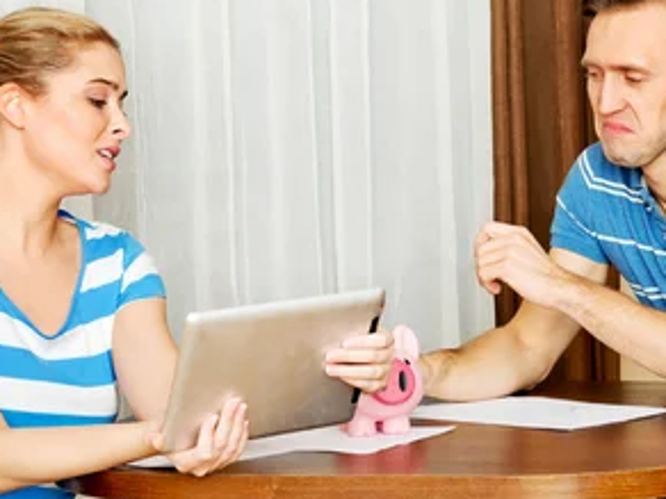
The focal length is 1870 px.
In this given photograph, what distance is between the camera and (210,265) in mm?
3337

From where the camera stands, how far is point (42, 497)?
2.34 metres

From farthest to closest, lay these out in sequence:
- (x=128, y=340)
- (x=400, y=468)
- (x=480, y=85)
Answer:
(x=480, y=85) → (x=128, y=340) → (x=400, y=468)

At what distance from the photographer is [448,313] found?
361 cm

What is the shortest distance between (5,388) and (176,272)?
1.02 meters

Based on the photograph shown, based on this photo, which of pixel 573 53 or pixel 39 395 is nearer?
pixel 39 395

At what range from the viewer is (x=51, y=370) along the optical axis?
2.34 meters

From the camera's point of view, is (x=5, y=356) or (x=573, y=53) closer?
(x=5, y=356)

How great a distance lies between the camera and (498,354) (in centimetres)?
252

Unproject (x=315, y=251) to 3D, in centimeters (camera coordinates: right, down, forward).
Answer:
(-3, 0, 343)

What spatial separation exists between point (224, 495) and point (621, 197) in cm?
81

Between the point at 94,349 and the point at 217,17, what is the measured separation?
3.55 ft

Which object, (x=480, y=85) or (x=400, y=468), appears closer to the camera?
(x=400, y=468)

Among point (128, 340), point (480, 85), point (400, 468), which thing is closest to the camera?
point (400, 468)

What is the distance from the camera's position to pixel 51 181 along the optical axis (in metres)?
2.44

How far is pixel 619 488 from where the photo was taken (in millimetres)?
1880

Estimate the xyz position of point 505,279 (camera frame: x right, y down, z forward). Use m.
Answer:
(0.22, 0.04, 2.35)

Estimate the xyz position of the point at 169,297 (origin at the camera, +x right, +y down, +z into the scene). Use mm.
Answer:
(-287, 84, 3328)

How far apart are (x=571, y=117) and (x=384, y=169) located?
40 cm

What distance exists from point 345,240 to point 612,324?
4.06 feet

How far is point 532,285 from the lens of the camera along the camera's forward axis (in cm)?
234

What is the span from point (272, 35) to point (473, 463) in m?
1.55

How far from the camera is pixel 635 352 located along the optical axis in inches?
89.8
